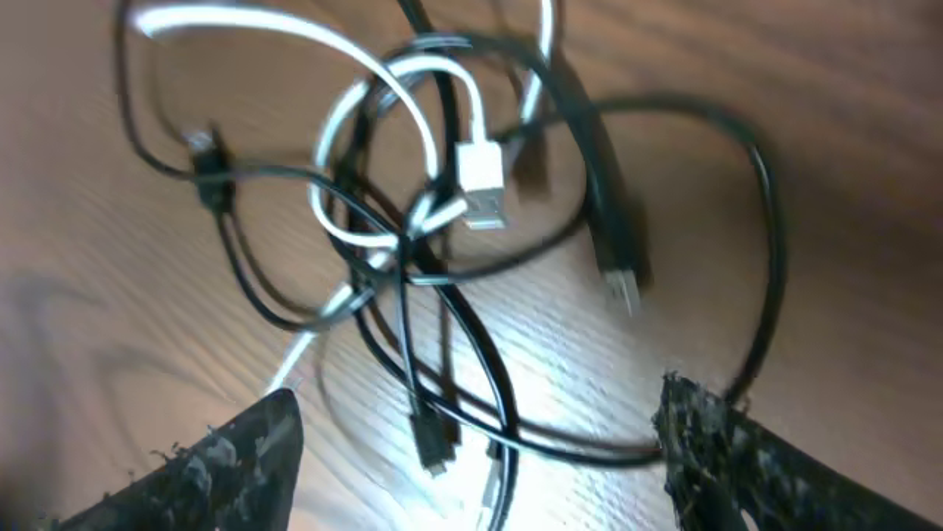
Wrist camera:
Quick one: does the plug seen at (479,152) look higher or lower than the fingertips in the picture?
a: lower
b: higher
b: higher
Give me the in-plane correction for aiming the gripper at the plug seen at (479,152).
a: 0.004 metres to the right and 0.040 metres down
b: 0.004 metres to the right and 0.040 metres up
b: 0.004 metres to the right and 0.040 metres up
